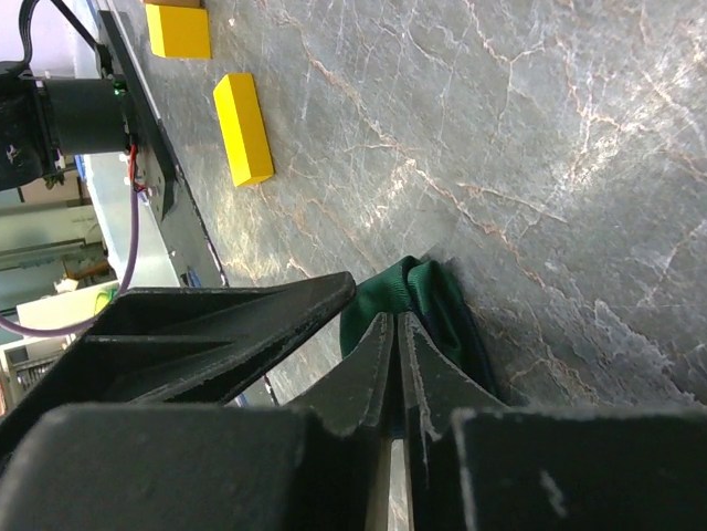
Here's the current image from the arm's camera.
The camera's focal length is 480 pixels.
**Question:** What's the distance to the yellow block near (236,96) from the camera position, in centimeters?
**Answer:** Estimated at 22.6 centimeters.

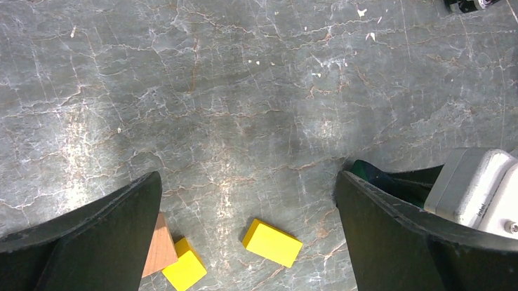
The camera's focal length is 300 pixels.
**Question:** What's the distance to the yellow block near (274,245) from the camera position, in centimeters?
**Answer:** Estimated at 26.5 centimeters.

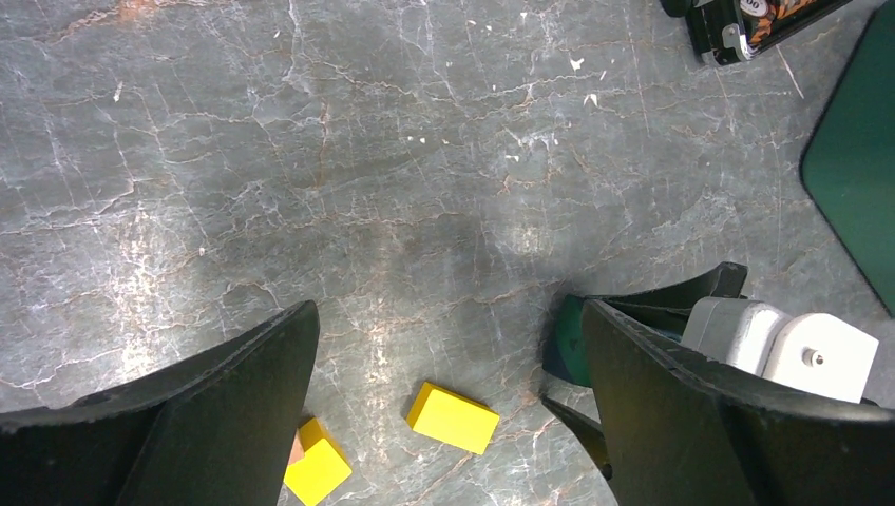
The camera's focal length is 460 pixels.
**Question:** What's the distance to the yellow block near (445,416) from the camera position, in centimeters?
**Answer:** Estimated at 25.4 centimeters.

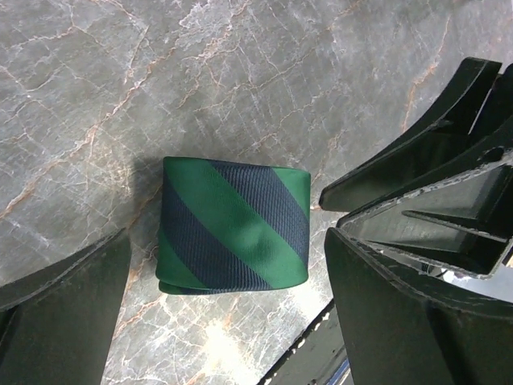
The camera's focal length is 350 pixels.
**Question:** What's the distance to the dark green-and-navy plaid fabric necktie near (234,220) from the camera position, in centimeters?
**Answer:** Estimated at 16.8 centimeters.

